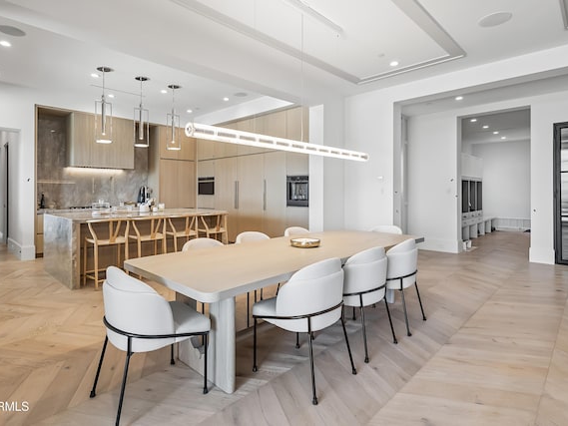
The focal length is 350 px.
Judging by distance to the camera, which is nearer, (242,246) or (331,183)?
(242,246)

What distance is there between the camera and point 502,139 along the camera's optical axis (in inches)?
434

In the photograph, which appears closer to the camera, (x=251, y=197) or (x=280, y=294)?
(x=280, y=294)

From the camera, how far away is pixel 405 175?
7760 mm

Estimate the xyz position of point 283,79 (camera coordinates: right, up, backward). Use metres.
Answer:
(-0.02, 1.90, -4.98)

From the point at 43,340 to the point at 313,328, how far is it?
7.32ft

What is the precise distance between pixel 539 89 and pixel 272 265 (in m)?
5.82

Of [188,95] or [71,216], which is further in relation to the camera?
[188,95]

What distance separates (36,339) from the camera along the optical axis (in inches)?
110

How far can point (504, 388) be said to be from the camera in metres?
2.16

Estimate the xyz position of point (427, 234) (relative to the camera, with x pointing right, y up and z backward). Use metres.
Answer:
(3.04, -0.47, -7.49)

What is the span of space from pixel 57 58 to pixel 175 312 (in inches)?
173

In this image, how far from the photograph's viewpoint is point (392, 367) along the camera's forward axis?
2421mm

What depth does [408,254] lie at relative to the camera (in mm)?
2991

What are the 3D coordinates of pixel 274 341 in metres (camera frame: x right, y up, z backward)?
(-0.08, -1.03, -2.80)

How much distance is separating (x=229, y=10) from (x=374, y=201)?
12.1 feet

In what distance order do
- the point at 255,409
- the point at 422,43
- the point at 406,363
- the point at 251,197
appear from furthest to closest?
the point at 251,197 > the point at 422,43 > the point at 406,363 > the point at 255,409

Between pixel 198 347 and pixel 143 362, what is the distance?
1.68 ft

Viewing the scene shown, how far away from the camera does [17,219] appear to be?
6.37 meters

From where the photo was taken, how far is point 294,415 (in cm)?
186

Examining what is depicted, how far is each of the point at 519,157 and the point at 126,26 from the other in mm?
11993

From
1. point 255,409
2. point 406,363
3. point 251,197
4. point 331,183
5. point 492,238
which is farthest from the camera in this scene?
point 492,238

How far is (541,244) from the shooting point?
6.00 meters
